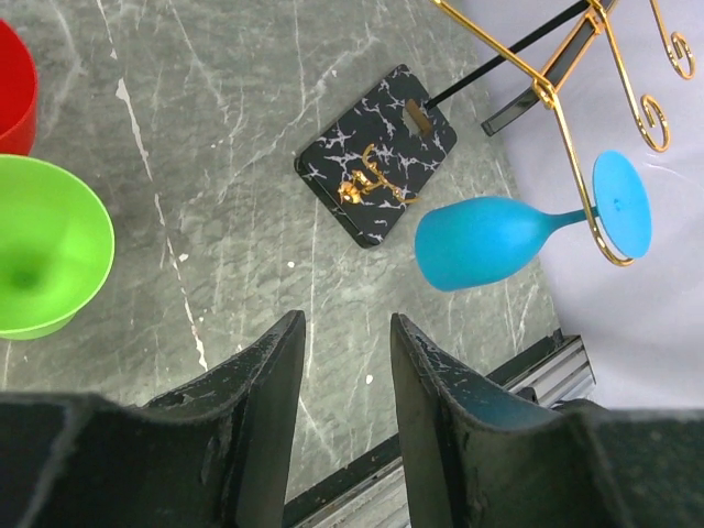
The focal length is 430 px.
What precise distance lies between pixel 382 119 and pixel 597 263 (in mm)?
447

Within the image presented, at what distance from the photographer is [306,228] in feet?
1.594

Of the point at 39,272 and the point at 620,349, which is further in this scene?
the point at 620,349

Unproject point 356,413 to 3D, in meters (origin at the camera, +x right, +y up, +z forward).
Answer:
(0.007, -0.163, 0.478)

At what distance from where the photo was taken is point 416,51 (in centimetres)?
66.3

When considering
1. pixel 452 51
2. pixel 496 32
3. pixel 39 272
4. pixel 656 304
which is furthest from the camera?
pixel 496 32

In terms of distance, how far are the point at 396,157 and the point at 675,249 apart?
0.440m

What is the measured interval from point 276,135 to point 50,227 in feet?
0.900

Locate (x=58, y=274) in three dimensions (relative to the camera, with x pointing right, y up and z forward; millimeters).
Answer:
(-196, -5, 286)

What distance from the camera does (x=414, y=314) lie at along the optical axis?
55.6cm

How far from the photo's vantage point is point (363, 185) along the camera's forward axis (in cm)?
51.6

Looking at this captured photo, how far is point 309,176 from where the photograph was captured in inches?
19.06

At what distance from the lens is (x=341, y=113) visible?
21.60 inches

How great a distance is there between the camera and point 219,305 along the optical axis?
0.412 metres

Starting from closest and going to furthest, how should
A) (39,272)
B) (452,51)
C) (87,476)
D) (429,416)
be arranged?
(87,476) < (429,416) < (39,272) < (452,51)

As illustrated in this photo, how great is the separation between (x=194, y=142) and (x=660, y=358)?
0.745 meters

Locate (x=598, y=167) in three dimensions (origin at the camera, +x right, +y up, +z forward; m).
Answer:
(0.162, 0.065, 0.279)

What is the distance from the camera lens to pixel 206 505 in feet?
0.194

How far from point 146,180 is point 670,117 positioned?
683 millimetres

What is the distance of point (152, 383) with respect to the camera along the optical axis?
14.41 inches

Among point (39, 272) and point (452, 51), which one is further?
point (452, 51)

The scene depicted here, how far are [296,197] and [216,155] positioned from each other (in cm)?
9.6

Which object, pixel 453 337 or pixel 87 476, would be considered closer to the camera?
pixel 87 476
